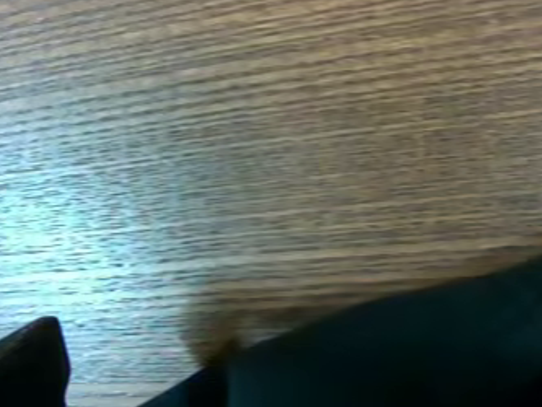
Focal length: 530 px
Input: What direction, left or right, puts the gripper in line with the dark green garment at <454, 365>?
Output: Right
